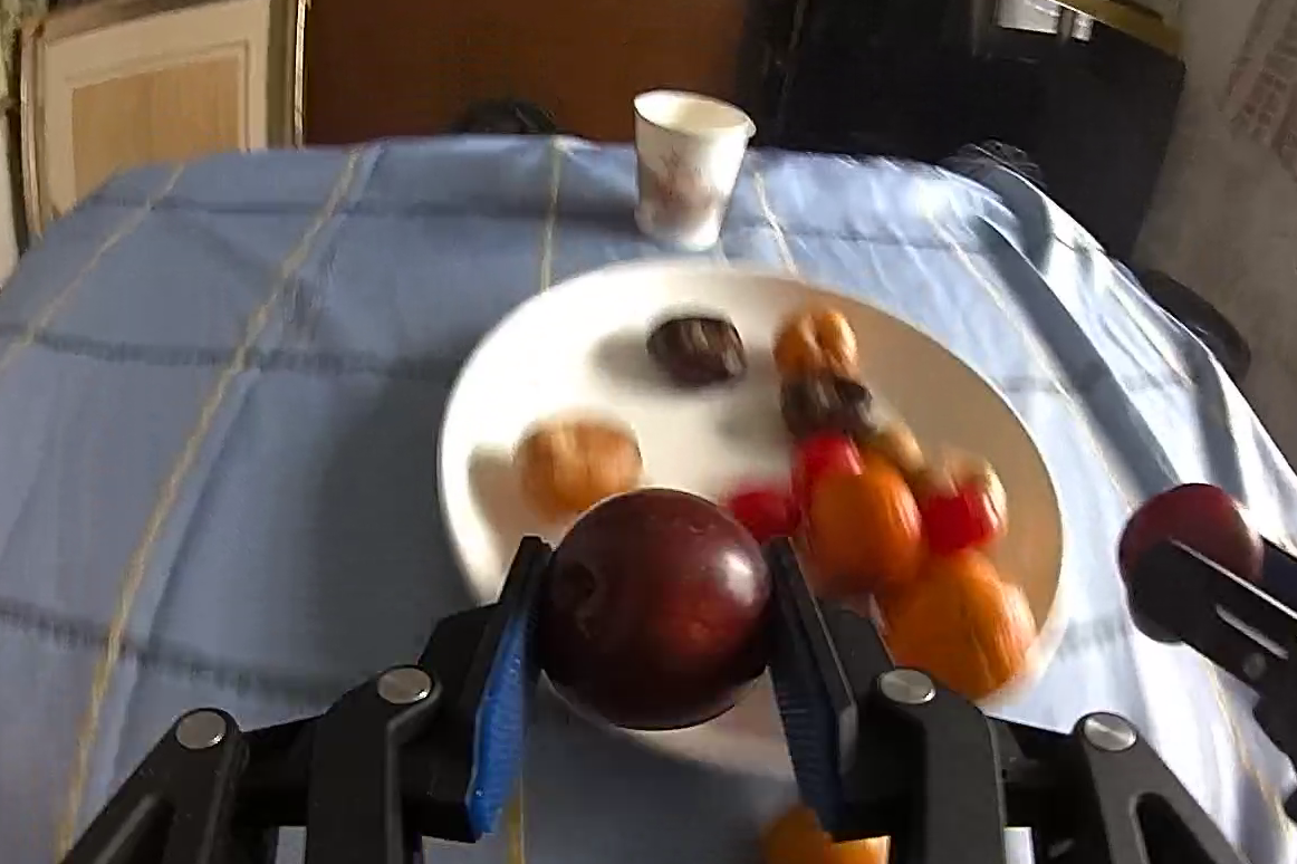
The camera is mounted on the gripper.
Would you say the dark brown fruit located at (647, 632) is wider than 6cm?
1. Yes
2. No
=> 2
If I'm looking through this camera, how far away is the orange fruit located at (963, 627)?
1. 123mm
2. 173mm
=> 2
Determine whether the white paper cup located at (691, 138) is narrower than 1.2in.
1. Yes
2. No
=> 2
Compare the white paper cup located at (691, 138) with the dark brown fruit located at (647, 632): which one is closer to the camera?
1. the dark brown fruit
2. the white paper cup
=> 1
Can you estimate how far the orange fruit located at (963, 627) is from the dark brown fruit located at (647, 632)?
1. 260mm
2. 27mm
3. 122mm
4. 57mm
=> 3
